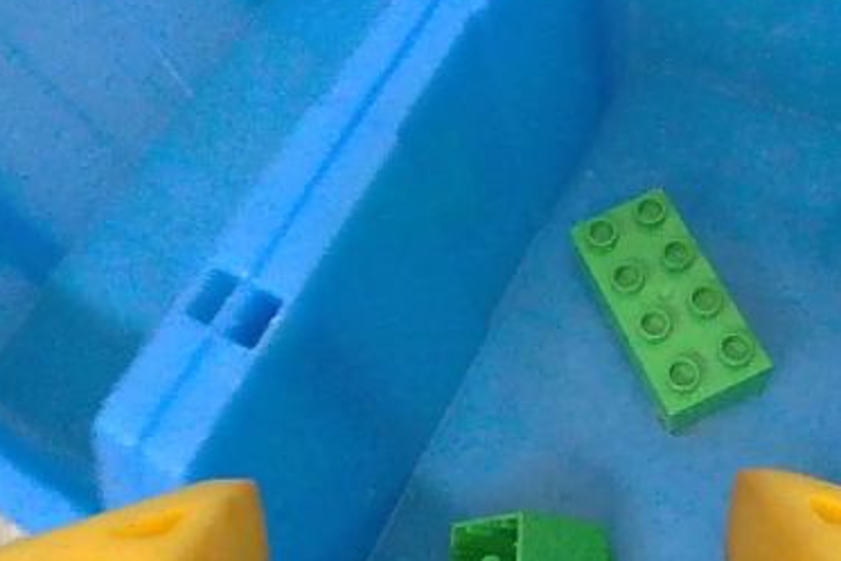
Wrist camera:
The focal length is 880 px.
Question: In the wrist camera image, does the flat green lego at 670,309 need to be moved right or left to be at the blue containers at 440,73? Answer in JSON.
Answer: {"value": "left"}

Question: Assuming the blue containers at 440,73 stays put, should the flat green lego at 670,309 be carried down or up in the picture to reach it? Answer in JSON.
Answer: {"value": "up"}

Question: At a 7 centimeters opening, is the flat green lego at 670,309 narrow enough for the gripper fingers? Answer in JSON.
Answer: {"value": true}

